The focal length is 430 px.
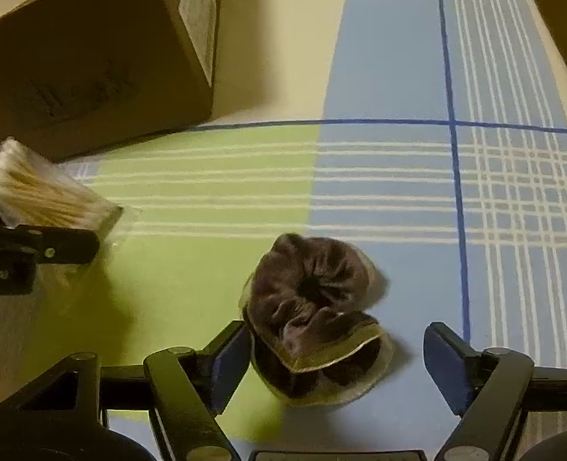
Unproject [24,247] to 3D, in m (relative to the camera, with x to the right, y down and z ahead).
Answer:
(-0.113, 0.008, 0.166)

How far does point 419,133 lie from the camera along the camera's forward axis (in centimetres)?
23.2

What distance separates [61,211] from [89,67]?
3.17 inches

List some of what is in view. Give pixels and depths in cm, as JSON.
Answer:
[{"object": "brown velvet scrunchie", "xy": [314, 319], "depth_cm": 14.5}]

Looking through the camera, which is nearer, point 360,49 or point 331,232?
point 331,232

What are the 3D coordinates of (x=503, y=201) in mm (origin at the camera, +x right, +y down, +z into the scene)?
(110, -14, 201)

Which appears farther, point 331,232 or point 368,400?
point 331,232

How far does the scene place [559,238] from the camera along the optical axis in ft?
0.606

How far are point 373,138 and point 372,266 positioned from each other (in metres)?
0.078

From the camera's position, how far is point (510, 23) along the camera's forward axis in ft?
0.876

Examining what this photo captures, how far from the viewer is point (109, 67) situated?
22.2 centimetres

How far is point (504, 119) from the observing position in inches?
8.89

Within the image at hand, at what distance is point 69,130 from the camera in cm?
25.9

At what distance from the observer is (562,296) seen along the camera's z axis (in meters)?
0.170

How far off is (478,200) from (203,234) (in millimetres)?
142

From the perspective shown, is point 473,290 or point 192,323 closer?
point 473,290

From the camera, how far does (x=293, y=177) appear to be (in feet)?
0.769

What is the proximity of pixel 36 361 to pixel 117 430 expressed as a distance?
6.9 cm
